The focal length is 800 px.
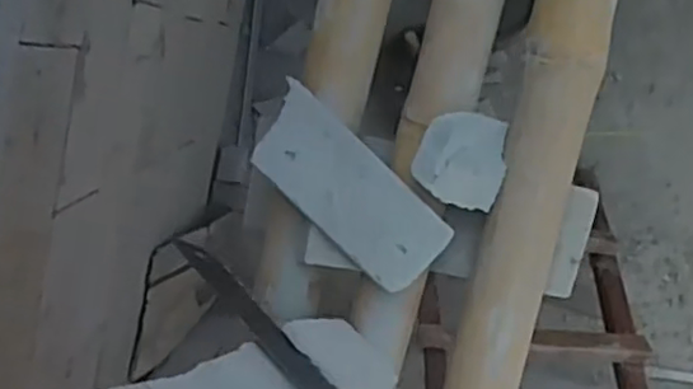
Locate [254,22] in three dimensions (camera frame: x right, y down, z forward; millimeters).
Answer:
(-288, -543, 2515)

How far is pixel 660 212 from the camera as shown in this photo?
2.696 meters

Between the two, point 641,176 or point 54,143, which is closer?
point 54,143

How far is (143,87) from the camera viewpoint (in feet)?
4.782

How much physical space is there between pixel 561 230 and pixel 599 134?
2081mm

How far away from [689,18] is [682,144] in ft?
1.347

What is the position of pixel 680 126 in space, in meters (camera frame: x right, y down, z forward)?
(1.113, -0.226, 2.643)

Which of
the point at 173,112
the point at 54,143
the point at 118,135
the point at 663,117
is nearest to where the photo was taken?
the point at 54,143

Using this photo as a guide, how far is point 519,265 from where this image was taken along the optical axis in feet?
2.228

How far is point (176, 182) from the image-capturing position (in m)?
1.944

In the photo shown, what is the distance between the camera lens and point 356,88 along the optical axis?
2.239 feet

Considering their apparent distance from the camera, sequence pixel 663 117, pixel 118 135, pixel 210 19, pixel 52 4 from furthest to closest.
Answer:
pixel 663 117, pixel 210 19, pixel 118 135, pixel 52 4

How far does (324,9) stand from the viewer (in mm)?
687

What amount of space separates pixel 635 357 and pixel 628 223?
1.082 meters

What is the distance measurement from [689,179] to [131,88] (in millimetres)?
1995

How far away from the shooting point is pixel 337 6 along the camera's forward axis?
26.69 inches

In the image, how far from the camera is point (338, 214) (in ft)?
2.174

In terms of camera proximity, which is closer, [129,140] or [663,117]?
[129,140]

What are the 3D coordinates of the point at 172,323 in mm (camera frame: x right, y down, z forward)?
(-492, 365, 2261)

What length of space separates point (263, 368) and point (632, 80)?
2.383 m

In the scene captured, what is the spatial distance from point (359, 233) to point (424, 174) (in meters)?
0.074

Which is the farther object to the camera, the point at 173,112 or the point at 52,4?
the point at 173,112

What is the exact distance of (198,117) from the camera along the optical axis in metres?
2.114
